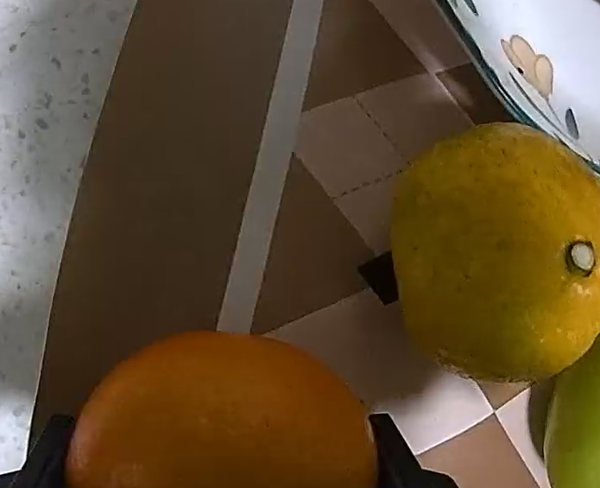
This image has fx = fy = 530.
Question: The point at column 11, row 197 — depth? In inches, please.
Answer: ~4.6 in

Question: Range to the point at column 470, row 116? In inches, please.
Answer: ~5.7 in

Question: Of the point at column 242, row 377 and the point at column 580, row 472, which lies nearer to the camera?
Answer: The point at column 242, row 377

Question: At what distance from the camera does the point at column 351, row 148 appear? In inches, please.
Answer: ~5.4 in

Question: If you stretched a string from the point at column 470, row 116 straight to the point at column 11, row 197, how long would it be? In inches, please.
Answer: ~5.0 in

Question: How distant is the point at column 358, row 45 from the point at column 242, row 377? In inches, please.
Answer: ~3.8 in

Question: How far does the point at column 442, row 66 lie from the point of view of this shot? In inches, please.
Answer: ~5.7 in

